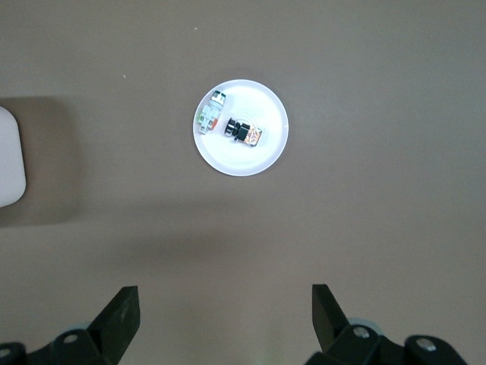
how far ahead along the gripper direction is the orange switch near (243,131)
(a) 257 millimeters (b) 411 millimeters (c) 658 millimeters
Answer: (b)
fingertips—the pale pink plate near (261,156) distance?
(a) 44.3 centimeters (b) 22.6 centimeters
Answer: (a)
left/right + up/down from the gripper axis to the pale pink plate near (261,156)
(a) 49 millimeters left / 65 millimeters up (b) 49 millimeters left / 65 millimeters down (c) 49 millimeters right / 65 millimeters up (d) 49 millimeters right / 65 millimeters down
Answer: (c)
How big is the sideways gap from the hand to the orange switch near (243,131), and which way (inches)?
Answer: 0.5 inches right
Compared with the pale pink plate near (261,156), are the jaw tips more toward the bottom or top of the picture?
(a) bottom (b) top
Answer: (a)
